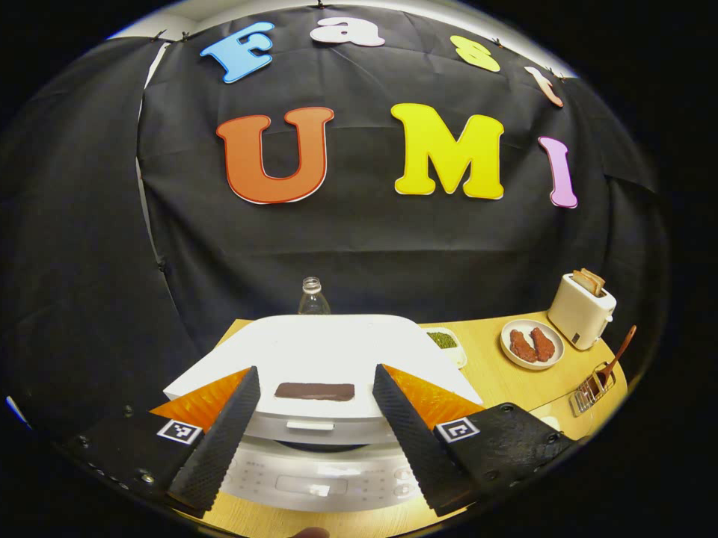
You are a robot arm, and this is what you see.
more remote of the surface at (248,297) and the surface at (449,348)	The surface at (248,297)
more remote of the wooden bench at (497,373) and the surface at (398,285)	The surface at (398,285)
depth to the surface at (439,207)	60.6 cm
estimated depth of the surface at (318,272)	64.0 cm
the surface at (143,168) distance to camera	41.5 cm
